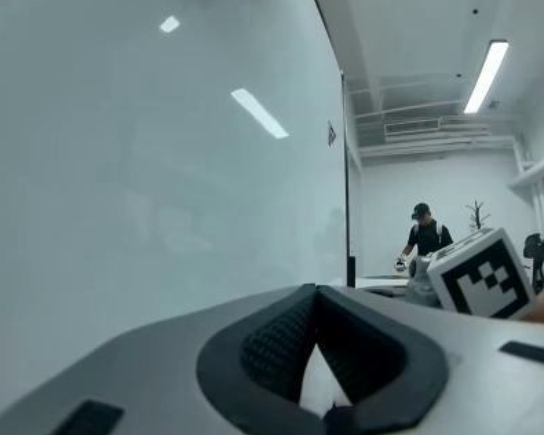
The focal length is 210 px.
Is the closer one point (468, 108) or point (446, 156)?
point (468, 108)

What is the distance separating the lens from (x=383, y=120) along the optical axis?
3054mm

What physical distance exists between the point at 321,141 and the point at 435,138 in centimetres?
371.9

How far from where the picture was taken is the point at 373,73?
2196 millimetres

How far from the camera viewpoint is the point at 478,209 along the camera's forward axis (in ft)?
7.972

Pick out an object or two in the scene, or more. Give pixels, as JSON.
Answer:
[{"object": "whiteboard", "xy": [80, 175]}, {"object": "person", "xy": [429, 231]}]

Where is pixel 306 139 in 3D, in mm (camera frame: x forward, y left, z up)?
(280, -47, 111)

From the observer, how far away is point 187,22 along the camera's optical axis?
0.100 metres

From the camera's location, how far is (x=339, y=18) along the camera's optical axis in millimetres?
1551

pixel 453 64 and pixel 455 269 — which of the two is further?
pixel 453 64

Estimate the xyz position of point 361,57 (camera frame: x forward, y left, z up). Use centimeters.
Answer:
(200.0, -108.0, 205.4)

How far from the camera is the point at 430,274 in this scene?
0.113 metres

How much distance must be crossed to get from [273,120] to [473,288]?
22.6 centimetres

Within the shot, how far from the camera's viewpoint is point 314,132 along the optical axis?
309 millimetres

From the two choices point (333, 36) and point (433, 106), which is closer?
point (333, 36)

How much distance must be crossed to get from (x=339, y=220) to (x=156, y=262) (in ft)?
1.265

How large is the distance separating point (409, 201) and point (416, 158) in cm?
86.4

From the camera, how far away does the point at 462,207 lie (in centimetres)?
263.4
